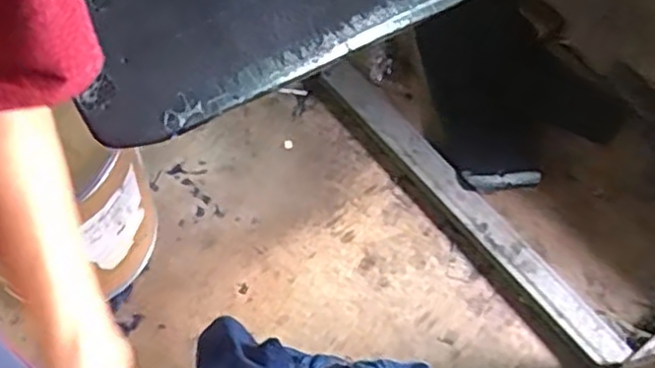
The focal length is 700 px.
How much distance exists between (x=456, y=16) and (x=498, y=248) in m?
0.51

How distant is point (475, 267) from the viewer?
1.47m

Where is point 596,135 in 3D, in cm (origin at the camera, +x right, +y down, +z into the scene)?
(56.9, -10.9, 161.9)

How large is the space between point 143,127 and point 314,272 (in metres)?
0.92

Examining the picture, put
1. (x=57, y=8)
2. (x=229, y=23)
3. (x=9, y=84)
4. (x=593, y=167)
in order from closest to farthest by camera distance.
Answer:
(x=57, y=8)
(x=9, y=84)
(x=229, y=23)
(x=593, y=167)

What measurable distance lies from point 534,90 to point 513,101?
4.9 centimetres

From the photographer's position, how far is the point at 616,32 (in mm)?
1528

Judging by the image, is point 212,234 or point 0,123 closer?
point 0,123

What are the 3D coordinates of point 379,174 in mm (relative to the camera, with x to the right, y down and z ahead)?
(103, -21, 1505)

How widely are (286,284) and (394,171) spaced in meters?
0.33

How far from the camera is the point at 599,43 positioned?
156.9 cm

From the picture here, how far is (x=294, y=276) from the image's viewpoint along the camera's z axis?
55.77 inches

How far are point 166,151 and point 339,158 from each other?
368 mm

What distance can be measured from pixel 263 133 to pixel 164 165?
22.3 cm

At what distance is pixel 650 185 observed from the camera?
1.60 metres

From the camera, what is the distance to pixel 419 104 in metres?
1.56

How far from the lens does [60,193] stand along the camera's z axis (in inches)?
16.23

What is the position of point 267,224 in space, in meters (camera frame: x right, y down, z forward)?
(-0.127, 0.083, 1.453)

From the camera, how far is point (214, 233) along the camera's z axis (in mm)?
1435

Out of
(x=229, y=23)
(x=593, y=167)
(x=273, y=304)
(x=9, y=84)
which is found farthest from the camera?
(x=593, y=167)

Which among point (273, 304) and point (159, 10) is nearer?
point (159, 10)

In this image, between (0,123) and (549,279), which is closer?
(0,123)

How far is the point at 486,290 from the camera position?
4.795ft
